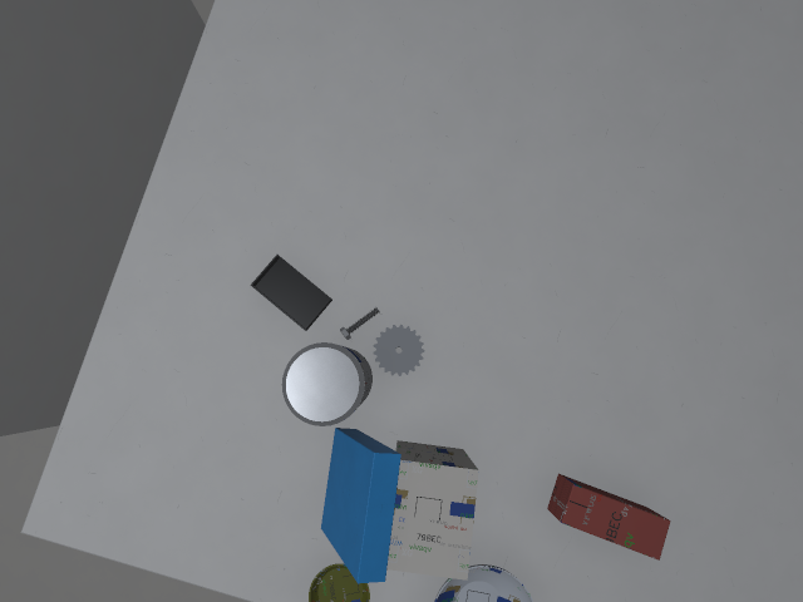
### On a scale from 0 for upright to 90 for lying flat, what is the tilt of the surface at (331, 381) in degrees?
about 90 degrees

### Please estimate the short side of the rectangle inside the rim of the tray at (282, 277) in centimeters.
about 4.0 centimetres

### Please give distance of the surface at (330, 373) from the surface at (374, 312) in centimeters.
about 13.0 centimetres

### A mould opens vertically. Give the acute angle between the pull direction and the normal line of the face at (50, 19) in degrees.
about 90 degrees

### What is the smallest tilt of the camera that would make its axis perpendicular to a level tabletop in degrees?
about 7 degrees

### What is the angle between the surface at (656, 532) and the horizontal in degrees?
about 0 degrees

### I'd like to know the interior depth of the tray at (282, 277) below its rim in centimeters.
about 1.0 centimetres

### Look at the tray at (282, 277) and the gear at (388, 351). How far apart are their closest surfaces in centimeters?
about 6.2 centimetres

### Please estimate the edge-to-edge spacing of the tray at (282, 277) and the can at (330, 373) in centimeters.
about 2.9 centimetres

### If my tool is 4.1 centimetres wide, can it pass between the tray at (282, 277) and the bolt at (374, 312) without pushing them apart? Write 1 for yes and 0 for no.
0

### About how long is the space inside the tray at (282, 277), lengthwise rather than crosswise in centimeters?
about 7.2 centimetres

